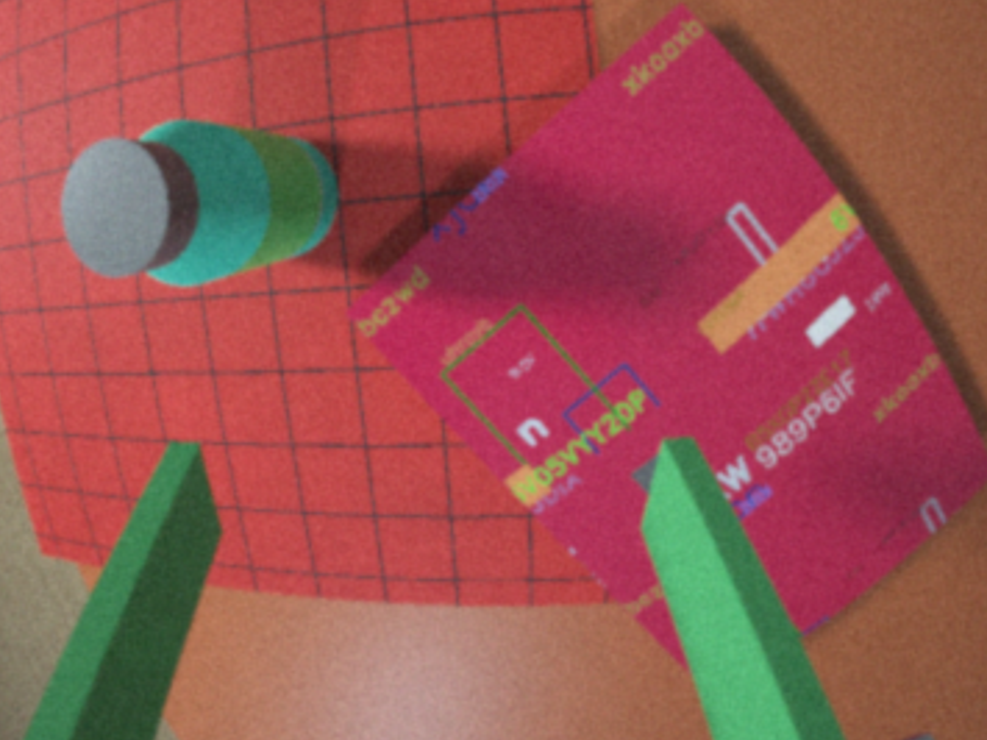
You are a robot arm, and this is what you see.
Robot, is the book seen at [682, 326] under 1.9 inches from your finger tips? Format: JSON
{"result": false}
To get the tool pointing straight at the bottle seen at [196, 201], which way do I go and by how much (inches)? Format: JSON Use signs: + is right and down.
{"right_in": -2.0, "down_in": -1.6}
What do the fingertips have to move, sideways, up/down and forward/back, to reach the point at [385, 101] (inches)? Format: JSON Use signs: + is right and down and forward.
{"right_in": -0.6, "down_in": -2.0, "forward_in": 5.0}
